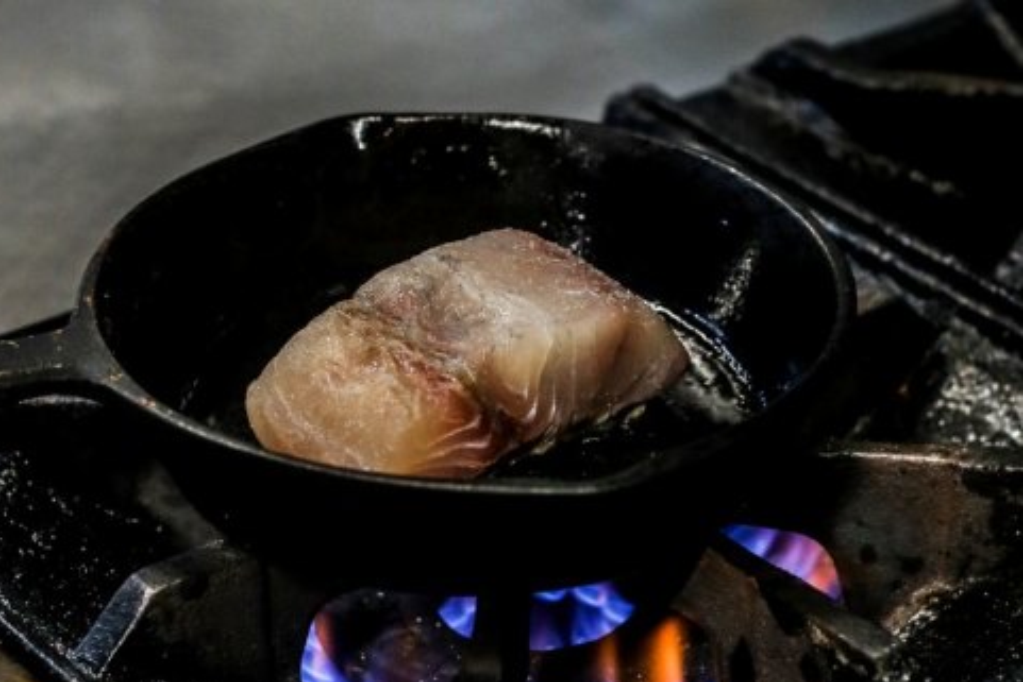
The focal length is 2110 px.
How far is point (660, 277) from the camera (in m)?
0.690
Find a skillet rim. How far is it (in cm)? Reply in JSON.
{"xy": [479, 487], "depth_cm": 50.9}
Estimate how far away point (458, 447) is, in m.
0.576
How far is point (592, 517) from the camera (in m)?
0.519
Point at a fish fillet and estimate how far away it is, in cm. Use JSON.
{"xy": [464, 362], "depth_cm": 59.2}
